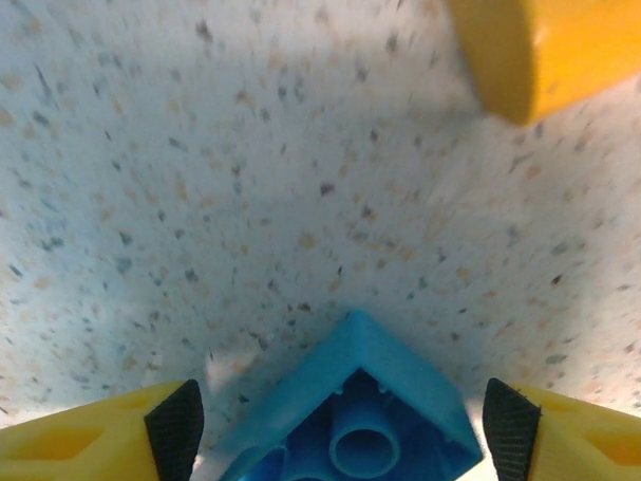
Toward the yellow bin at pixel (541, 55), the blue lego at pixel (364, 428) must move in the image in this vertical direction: up.
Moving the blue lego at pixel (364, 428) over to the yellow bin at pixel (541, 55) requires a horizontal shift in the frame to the right.
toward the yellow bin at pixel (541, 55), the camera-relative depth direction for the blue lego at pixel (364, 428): closer
